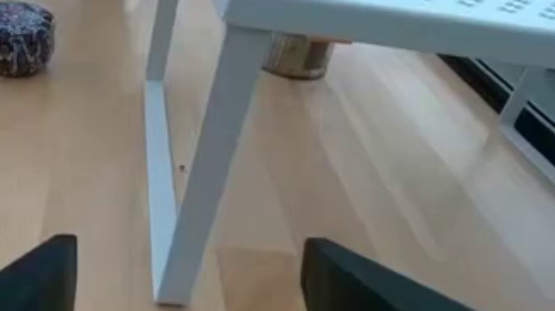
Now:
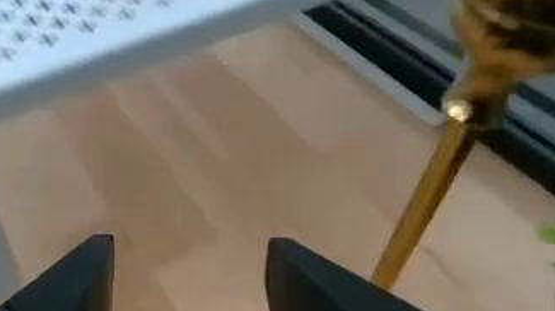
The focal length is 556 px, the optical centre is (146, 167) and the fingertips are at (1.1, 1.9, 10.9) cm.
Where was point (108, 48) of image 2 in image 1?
[427, 12]
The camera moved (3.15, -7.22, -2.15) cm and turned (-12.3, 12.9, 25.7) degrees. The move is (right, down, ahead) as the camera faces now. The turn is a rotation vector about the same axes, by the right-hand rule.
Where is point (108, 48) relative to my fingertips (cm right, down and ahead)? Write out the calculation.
Same point in image 1: (427, 12)
Lens distortion: small
Corrected for the turn = (427, 12) rotated by (12.3, -12.9, -25.7) degrees = (186, -194)
Parallax in y = -194 − 48 = -242 px
Pixels from centre = -194 − 167 = -361 px
Depth = (focal length × move down − pixels from centre × move ahead) ÷ parallax = (556 × (-7.22) − (-361) × (-2.15)) ÷ (-242) = (-4014.32 − 776.15) ÷ (-242) = -4790.47 ÷ (-242) = 19.8 cm
Right of the camera = (x − centre x) × depth ÷ focal length = (108 − 146) × 19.8 ÷ 556 = -1.4 cm
Down from the camera = (y − centre y) × depth ÷ focal length = (48 − 167) × 19.8 ÷ 556 = -4.2 cm
Offset = (right, down, depth) − fingertips = (-1.4, -4.2, 19.8) − (1.1, 1.9, 10.9) = (-2.5, -6.1, 8.9) cm
Between the fingers? no
